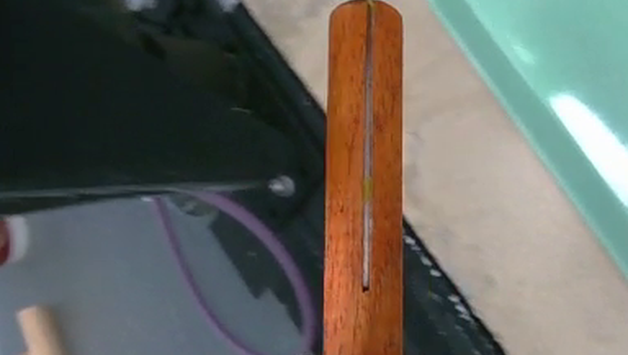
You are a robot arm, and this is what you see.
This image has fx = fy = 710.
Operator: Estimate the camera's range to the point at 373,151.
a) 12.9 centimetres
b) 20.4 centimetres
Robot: a) 12.9 centimetres
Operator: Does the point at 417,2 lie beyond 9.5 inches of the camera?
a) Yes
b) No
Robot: a) Yes
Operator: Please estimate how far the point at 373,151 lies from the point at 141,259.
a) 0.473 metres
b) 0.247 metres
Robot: a) 0.473 metres
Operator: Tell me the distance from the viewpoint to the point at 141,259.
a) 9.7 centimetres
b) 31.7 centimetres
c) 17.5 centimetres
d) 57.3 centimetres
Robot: d) 57.3 centimetres
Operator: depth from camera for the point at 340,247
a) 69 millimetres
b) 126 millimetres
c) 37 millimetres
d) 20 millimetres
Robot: b) 126 millimetres
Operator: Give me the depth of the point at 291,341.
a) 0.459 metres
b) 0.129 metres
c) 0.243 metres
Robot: a) 0.459 metres
